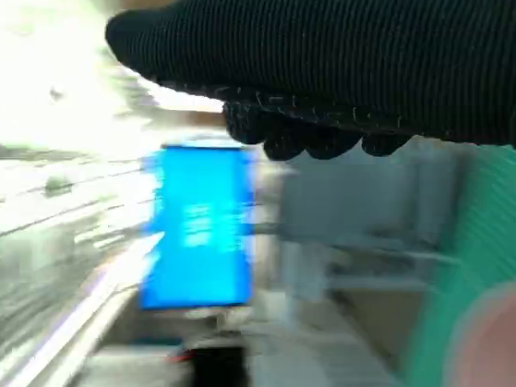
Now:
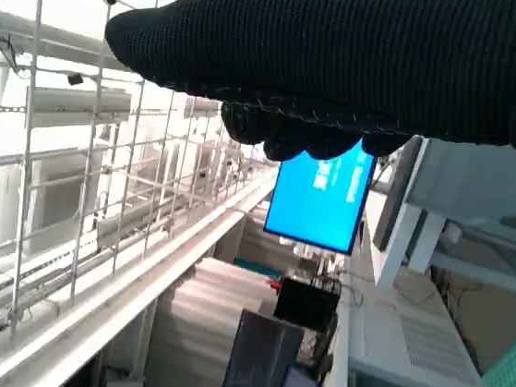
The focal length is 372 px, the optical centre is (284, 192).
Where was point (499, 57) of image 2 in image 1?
on the gripper
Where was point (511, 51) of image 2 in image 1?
on the gripper
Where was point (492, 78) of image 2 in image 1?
on the gripper
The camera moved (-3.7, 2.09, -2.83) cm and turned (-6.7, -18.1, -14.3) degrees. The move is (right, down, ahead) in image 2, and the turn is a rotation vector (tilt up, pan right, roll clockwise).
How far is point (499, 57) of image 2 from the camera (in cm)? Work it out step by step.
Match in image 1: it moves with the camera, so can't triangulate
Estimated depth ≈ 5.2 cm
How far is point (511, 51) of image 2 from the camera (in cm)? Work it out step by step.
Match in image 1: it moves with the camera, so can't triangulate
Estimated depth ≈ 5.1 cm
